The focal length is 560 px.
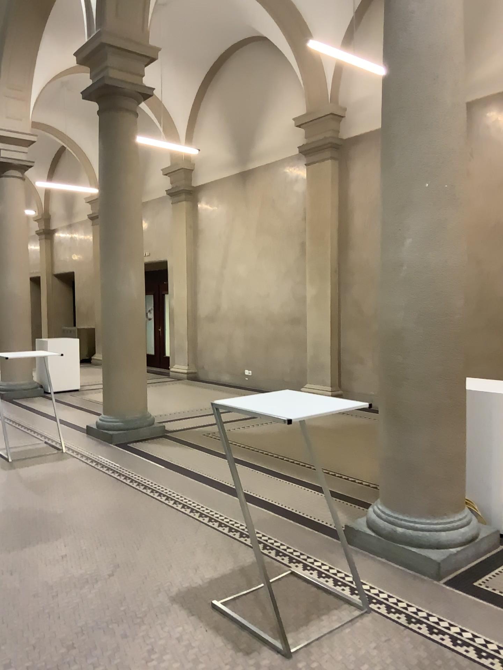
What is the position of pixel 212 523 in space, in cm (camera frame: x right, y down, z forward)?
(-28, 143, 408)

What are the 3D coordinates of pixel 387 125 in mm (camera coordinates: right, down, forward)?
(865, -1274, 3516)

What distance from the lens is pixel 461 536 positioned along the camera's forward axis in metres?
3.40

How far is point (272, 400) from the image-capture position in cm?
296

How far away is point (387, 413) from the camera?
3.62 meters

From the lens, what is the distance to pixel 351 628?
108 inches

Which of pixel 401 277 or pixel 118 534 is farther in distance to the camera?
pixel 118 534

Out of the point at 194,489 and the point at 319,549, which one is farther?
the point at 194,489

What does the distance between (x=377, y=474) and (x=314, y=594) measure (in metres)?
1.00

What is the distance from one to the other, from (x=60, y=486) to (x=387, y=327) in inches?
123

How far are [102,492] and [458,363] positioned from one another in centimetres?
307

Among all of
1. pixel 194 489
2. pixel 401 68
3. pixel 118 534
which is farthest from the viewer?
pixel 194 489

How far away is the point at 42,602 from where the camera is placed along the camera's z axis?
302 centimetres

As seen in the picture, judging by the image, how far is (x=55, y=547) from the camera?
3.69m

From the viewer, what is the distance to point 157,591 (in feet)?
10.2

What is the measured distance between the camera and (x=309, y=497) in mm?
4590

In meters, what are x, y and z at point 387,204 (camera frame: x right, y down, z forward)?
(0.87, -0.79, 3.55)

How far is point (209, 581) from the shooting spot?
10.6 ft

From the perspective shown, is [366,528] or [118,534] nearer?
[366,528]

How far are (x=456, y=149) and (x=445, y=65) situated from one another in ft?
1.63

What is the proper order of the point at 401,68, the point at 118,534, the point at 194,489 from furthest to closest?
the point at 194,489
the point at 118,534
the point at 401,68

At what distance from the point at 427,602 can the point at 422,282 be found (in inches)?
70.4

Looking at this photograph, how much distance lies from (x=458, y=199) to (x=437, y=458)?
1601mm
